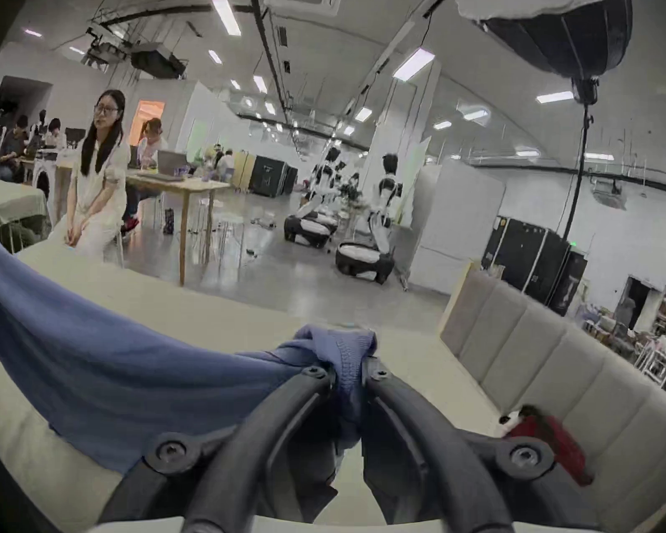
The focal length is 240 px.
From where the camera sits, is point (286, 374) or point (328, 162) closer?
point (286, 374)

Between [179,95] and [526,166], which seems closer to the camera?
[179,95]

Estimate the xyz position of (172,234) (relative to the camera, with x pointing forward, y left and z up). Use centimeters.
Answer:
(244.5, 195.1, 36.2)

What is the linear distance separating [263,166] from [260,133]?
4.078 feet

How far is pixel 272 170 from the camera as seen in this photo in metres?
6.66

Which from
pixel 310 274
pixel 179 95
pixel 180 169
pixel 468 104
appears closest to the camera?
pixel 180 169

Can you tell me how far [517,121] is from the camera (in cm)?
480.3

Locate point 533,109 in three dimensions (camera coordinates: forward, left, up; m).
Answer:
(3.758, -5.199, 4.133)

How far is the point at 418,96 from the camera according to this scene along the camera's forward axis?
15.106ft

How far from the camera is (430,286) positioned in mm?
2984

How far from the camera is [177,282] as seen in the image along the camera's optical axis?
1.62 meters

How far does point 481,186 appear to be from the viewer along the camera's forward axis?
8.234 ft

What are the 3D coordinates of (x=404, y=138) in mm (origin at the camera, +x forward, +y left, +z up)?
(5012, -1684, 3105)

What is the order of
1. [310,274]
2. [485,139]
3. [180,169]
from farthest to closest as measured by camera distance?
1. [485,139]
2. [310,274]
3. [180,169]

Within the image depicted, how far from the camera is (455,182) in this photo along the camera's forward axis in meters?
2.53

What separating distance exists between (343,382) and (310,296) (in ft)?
6.61

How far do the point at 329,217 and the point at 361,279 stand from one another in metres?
1.56

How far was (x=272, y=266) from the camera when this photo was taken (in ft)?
8.13

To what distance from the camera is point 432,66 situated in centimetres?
419.0

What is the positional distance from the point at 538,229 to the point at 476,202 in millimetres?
1396

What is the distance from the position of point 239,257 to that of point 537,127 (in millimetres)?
8261

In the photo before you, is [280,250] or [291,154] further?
[291,154]

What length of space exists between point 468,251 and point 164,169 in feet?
11.38
